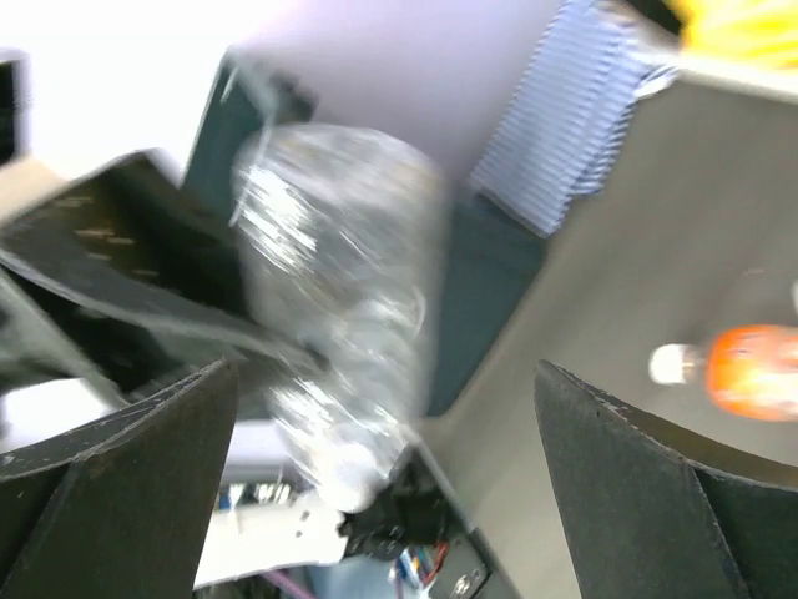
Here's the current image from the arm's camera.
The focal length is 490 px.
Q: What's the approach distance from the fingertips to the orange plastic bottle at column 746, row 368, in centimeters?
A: 9
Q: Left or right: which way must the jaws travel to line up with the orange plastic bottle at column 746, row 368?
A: right
